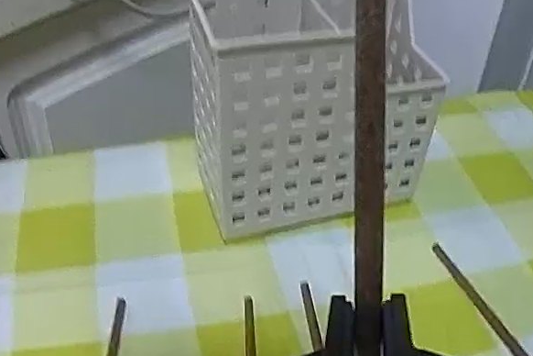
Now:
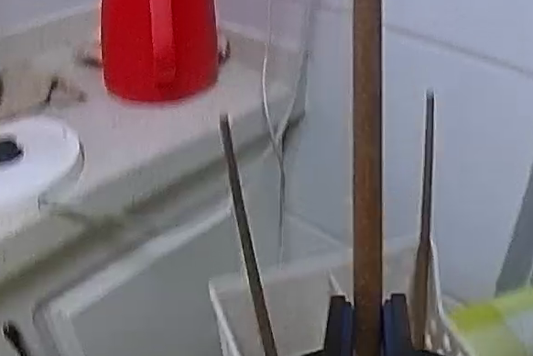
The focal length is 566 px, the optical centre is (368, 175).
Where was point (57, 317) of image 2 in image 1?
[31, 106]
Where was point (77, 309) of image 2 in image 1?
[51, 101]
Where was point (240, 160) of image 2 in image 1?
out of view
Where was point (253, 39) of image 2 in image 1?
out of view
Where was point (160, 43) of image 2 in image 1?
out of view
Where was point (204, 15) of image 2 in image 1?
out of view
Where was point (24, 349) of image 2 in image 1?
out of view
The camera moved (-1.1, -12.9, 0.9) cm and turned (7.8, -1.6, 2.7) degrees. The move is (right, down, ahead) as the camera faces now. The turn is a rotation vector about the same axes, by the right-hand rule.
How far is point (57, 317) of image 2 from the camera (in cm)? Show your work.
Same point in image 1: (31, 106)
Lens distortion: too large to triangulate
Estimated depth ≈ 50.4 cm
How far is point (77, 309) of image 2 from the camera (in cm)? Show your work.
Same point in image 1: (51, 101)
Lens distortion: too large to triangulate
Estimated depth ≈ 52.2 cm
